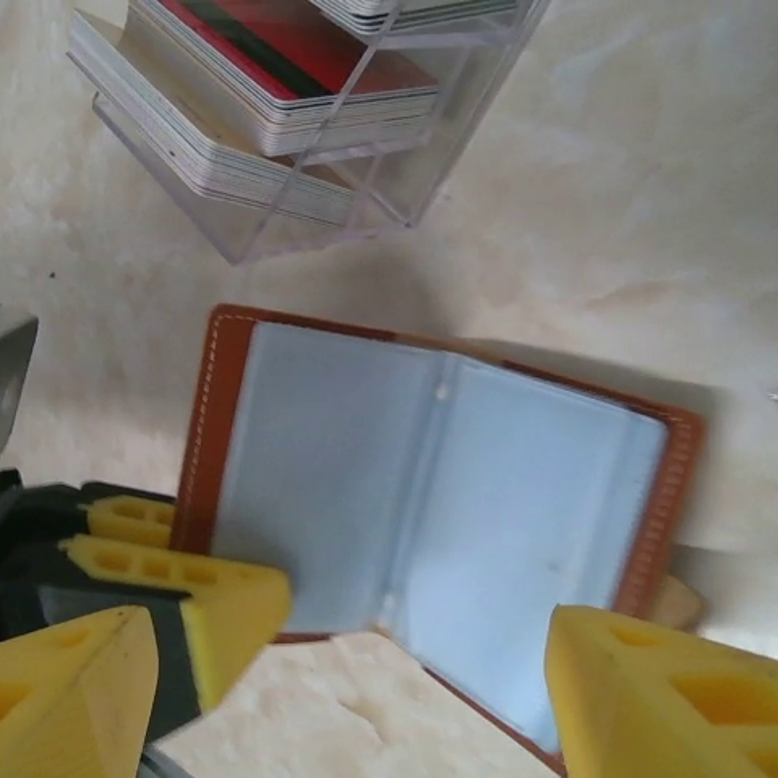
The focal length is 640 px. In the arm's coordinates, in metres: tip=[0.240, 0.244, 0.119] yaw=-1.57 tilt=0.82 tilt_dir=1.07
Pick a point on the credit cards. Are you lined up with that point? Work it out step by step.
Credit cards: pixel (299, 68)
Where the gripper would land if it went straight down: (606, 508)
Offset right in the image: about -0.067 m
Offset up in the image: about 0.114 m
Image right, in the arm's axes = (cos(yaw), sin(yaw)) = (cos(-1.57), sin(-1.57)) = (0.001, -1.000)
Image up, in the arm's axes = (-sin(yaw), cos(yaw)) = (1.000, 0.001)
Move = offset right * image right + offset up * image up = -0.067 * (0.001, -1.000) + 0.114 * (1.000, 0.001) = (0.114, 0.067) m
Target = tip + move = (0.240, 0.244) + (0.114, 0.067) = (0.354, 0.311) m
Length of the move = sqrt(0.114^2 + 0.067^2) = 0.132 m
Lined up (within 0.02 m)? 0.132 >= 0.02, so no
